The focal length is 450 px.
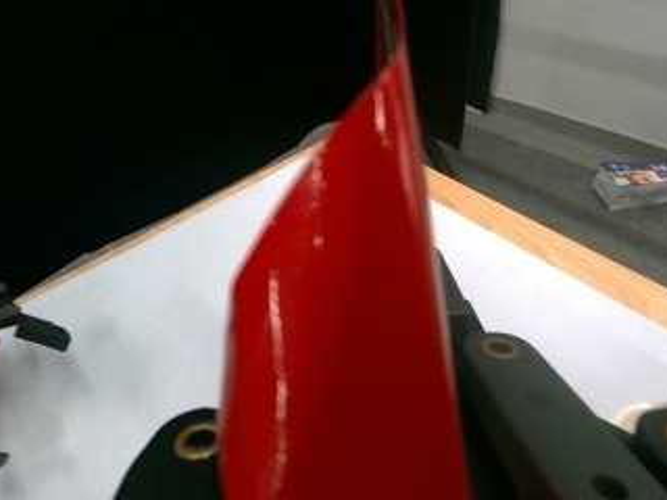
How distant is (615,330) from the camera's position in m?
0.348

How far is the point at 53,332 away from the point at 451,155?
1.441m

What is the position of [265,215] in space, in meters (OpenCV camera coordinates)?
(-0.075, -0.039, 0.515)

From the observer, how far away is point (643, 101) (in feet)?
4.318

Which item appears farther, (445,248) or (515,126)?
(515,126)

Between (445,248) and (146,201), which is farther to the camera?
(146,201)

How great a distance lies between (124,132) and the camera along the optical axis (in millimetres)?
687

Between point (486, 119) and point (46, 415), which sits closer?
point (46, 415)

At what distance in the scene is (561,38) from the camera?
1400 millimetres

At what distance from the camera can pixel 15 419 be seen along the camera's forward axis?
37.6 cm

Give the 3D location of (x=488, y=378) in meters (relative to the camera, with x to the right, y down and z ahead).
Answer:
(0.023, 0.019, 0.066)

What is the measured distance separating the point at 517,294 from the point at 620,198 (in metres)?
1.110

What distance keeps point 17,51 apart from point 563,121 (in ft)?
5.114

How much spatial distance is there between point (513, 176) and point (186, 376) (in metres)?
1.346

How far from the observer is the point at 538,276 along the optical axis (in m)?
0.396

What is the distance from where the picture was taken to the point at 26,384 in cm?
39.9

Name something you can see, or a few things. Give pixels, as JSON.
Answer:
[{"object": "pouch", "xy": [351, 344]}]

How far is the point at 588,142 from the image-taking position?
4.839ft
